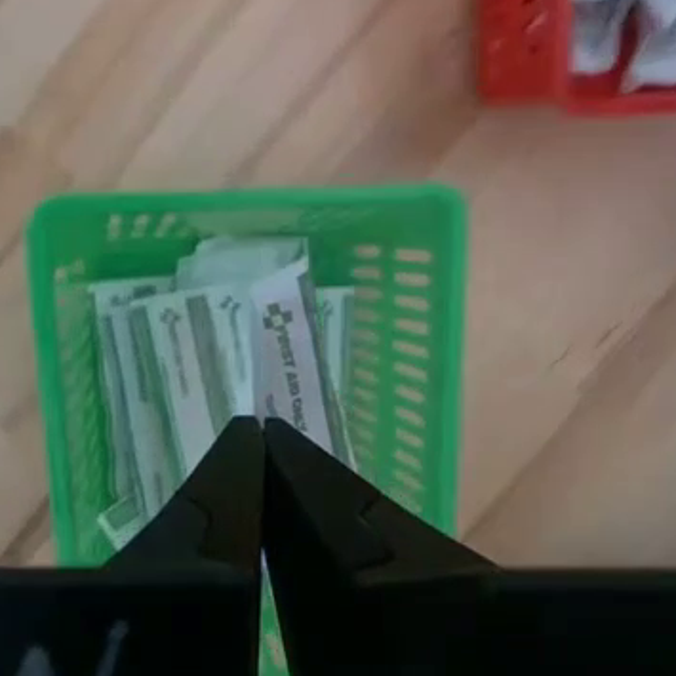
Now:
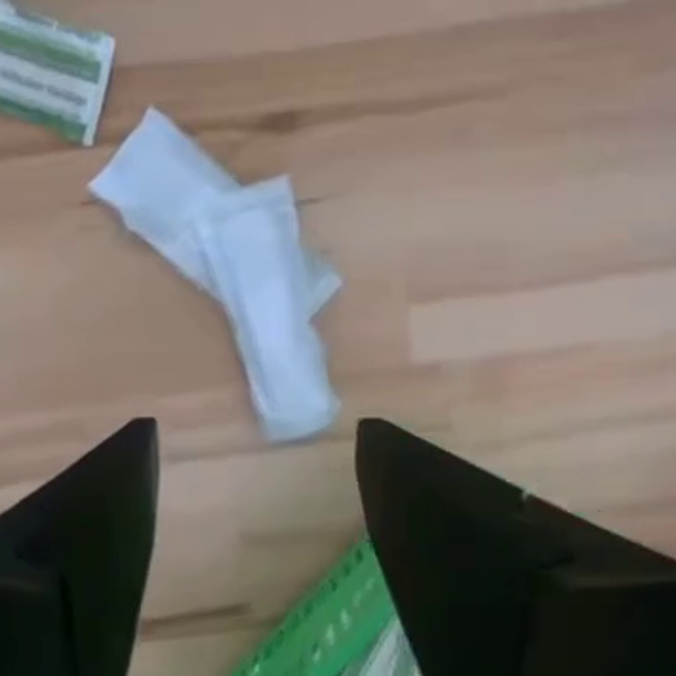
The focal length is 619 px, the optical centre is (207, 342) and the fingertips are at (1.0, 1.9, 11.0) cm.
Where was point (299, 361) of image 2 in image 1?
out of view
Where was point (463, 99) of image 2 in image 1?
out of view
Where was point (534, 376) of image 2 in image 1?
[92, 66]
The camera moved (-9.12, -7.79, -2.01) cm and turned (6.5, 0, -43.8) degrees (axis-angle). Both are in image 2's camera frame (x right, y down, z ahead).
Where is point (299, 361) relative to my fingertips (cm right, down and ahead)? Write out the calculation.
Same point in image 1: out of view, so can't triangulate
Depth by eye ≈ 21.2 cm
Right of the camera = (x - centre x) × depth / focal length = (299 - 207) × 21.2 / 619 = 3.2 cm
Down from the camera = (y - centre y) × depth / focal length = (361 - 342) × 21.2 / 619 = 0.7 cm
From the fingertips = (right, down, depth) - fingertips = (3.2, 0.7, 21.2) - (1.0, 1.9, 11.0) = (2.2, -1.2, 10.2) cm
Between the fingers? no
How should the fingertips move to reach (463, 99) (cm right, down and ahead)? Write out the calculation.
Same point in image 1: out of view, so can't triangulate
Depth by eye ≈ 20.1 cm
Right of the camera = (x - centre x) × depth / focal length = (463 - 207) × 20.1 / 619 = 8.3 cm
Down from the camera = (y - centre y) × depth / focal length = (99 - 342) × 20.1 / 619 = -7.9 cm
From the fingertips = (right, down, depth) - fingertips = (8.3, -7.9, 20.1) - (1.0, 1.9, 11.0) = (7.3, -9.8, 9.1) cm
Between the fingers? no
